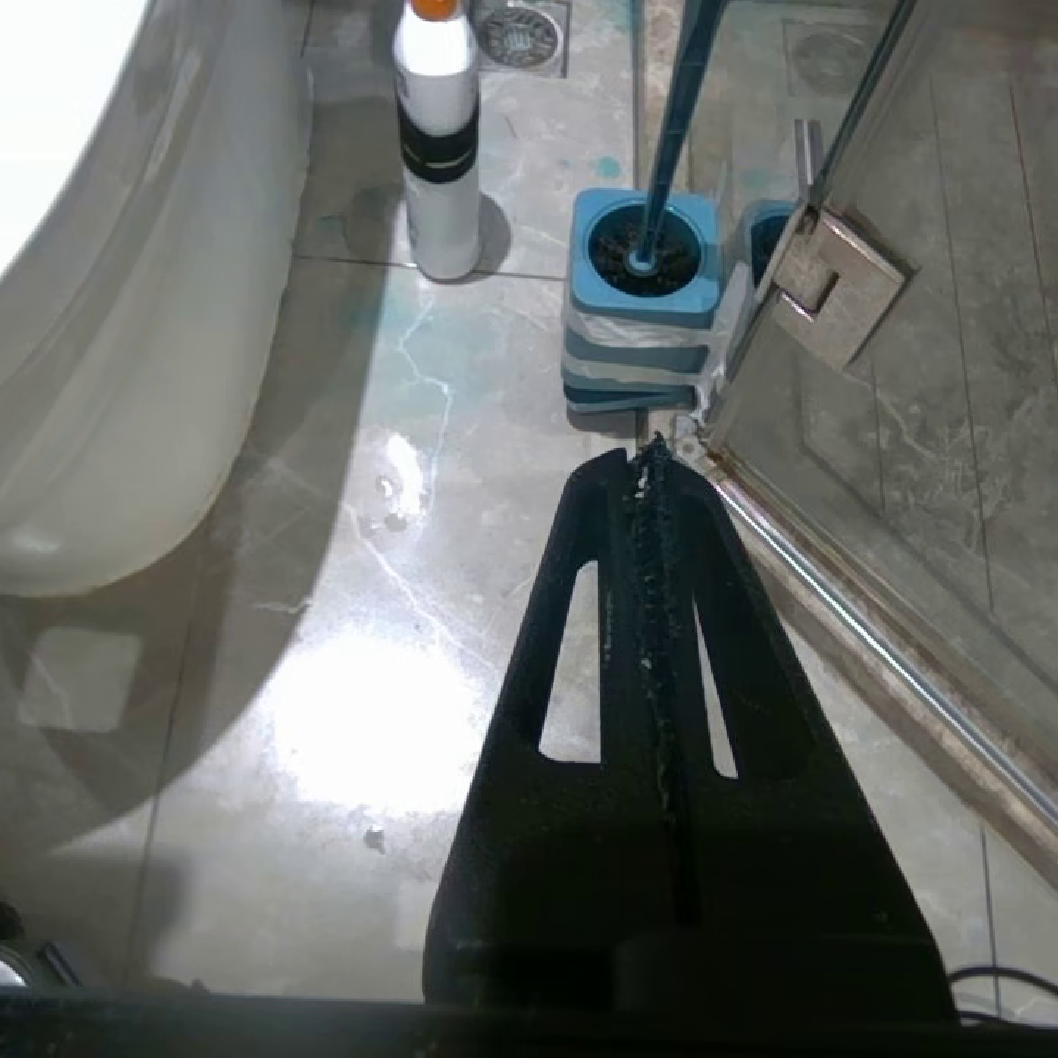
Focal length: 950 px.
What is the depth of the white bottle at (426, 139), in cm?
66.6
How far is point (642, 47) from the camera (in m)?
0.878
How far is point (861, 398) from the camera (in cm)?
54.7
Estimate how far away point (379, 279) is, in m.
0.819
